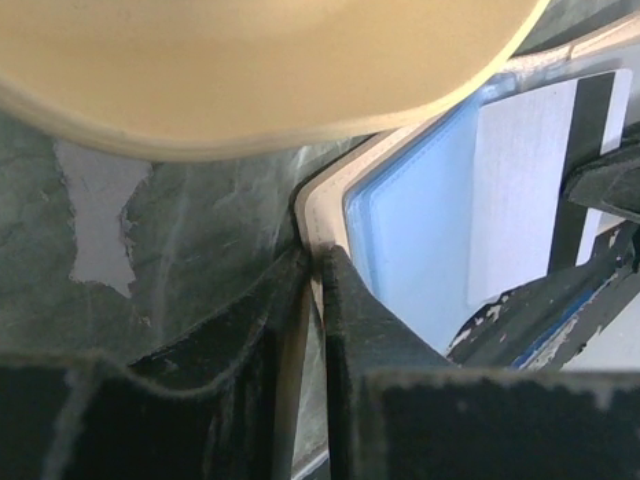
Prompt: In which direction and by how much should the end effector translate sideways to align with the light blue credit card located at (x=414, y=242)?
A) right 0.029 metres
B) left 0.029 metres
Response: A) right 0.029 metres

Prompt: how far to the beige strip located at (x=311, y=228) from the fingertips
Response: 0.008 metres

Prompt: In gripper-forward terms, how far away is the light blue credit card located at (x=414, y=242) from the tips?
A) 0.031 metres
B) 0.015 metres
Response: B) 0.015 metres

